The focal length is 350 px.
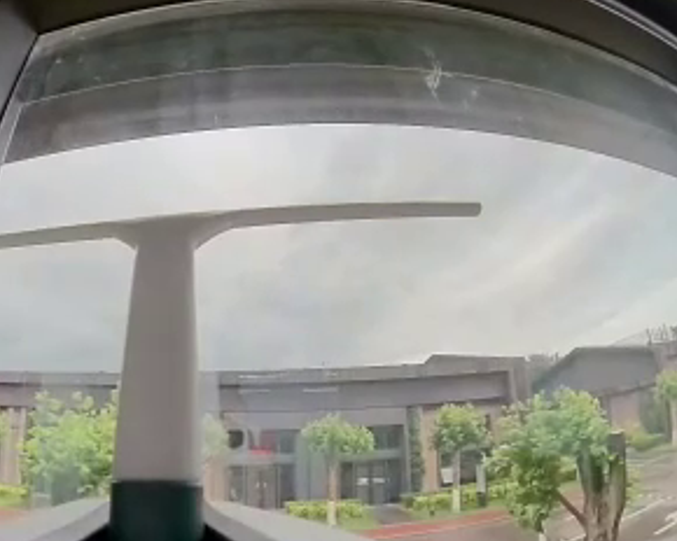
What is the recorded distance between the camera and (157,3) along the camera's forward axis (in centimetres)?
22.8

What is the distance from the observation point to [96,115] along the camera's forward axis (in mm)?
193

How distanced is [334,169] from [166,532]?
21.0 cm

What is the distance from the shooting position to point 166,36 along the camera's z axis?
0.745ft

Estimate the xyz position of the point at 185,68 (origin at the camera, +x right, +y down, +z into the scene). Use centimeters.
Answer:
(-9.3, -14.7, 22.2)

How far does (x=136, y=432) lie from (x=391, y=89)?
26.8 centimetres

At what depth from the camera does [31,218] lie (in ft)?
0.517

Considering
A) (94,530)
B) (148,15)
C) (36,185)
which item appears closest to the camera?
(94,530)

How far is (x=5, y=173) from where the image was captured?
15.9 cm

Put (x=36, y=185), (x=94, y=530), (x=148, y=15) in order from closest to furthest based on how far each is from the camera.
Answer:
1. (x=94, y=530)
2. (x=36, y=185)
3. (x=148, y=15)

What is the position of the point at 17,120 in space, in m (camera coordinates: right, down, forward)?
(-0.207, -0.121, 0.173)

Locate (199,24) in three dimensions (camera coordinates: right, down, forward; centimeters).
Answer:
(-8.6, -19.3, 23.7)

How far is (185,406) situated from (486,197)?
0.240 metres

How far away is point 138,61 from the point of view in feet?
0.703

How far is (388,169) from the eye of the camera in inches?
9.44

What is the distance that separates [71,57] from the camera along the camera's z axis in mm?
201

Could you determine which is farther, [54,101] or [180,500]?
[54,101]

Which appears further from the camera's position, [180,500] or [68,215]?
[68,215]

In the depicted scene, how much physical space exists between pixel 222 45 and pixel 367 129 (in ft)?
0.390

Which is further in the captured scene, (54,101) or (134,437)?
(54,101)

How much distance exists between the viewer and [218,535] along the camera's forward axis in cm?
6.8

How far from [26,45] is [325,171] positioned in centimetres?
25.1

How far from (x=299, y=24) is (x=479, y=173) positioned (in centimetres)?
16.6
